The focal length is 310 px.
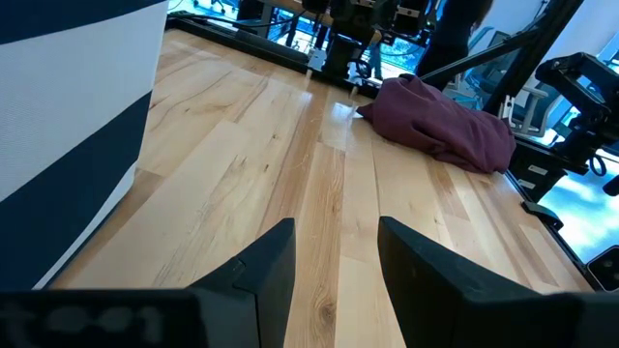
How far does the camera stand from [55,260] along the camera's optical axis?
17.8 centimetres

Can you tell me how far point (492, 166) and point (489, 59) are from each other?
26.0 cm

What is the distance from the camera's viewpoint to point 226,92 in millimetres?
495

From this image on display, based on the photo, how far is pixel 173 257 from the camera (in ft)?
0.76

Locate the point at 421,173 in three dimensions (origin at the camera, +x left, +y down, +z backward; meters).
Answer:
(-0.170, -0.006, -0.485)

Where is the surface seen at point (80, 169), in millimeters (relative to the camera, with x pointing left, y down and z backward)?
(125, -4, -168)

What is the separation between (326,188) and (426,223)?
12.8cm

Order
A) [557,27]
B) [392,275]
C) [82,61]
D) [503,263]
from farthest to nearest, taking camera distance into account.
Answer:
[557,27], [503,263], [82,61], [392,275]

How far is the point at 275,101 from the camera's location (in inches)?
20.78

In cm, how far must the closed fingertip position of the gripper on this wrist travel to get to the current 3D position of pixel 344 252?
19.3

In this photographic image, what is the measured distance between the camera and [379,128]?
54.8 cm

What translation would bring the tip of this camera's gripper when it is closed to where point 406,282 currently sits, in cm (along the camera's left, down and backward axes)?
(-1.5, 0.9, 2.8)

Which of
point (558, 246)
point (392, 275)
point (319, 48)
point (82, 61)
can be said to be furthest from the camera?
point (319, 48)

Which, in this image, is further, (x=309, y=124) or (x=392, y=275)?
(x=309, y=124)

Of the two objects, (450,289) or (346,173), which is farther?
(346,173)

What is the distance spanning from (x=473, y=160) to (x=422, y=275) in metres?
0.54

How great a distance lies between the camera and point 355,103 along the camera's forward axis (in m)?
0.65

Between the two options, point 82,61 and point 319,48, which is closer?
point 82,61

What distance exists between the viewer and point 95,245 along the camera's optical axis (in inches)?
8.67

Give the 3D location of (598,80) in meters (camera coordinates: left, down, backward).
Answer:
(-0.704, -0.237, -0.761)

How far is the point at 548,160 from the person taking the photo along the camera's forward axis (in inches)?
29.58

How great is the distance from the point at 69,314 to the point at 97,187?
0.20 meters

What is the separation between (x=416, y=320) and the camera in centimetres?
7.7

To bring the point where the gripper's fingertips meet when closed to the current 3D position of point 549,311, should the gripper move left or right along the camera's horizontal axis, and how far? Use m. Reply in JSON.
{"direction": "right", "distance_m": 0.021}

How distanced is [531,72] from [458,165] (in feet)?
1.01

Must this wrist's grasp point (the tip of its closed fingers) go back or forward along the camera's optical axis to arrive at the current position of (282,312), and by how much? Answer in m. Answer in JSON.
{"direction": "back", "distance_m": 0.029}

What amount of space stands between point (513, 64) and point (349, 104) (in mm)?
369
